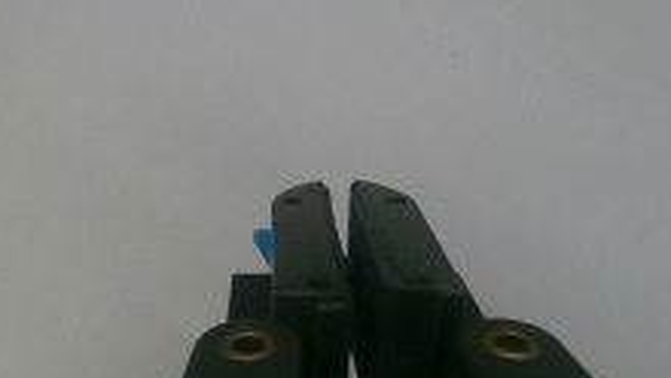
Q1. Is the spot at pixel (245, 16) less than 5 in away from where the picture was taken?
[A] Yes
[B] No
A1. B

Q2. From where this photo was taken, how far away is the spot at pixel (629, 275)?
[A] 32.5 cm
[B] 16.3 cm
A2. B

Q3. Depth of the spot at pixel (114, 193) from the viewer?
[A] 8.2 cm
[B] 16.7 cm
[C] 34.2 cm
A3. B

